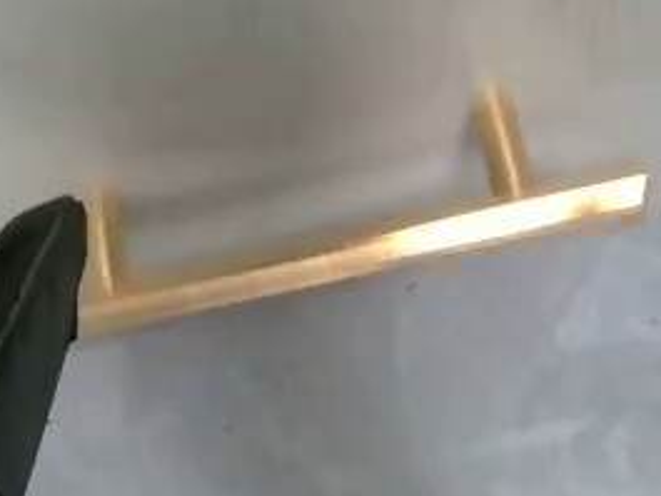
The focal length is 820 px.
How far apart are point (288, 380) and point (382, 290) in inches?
4.34

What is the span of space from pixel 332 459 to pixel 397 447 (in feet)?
0.176

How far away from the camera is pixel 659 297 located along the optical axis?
0.658 metres

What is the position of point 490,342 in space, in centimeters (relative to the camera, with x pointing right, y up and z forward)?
(13.1, -7.8, 67.0)

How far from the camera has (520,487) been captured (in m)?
0.636

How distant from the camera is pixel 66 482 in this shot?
696mm

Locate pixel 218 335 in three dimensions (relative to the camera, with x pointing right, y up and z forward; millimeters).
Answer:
(-97, -76, 712)

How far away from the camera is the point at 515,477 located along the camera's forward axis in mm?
639

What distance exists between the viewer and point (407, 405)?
66.7cm

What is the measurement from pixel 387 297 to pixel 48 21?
44.6 centimetres

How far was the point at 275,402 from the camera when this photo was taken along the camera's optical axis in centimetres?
68.7

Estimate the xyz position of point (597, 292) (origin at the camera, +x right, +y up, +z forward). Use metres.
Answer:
(0.219, -0.037, 0.667)

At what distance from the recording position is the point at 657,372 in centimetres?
64.3

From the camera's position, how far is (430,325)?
683 millimetres

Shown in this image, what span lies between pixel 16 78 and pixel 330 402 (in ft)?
1.440

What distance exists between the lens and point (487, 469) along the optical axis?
2.108 ft
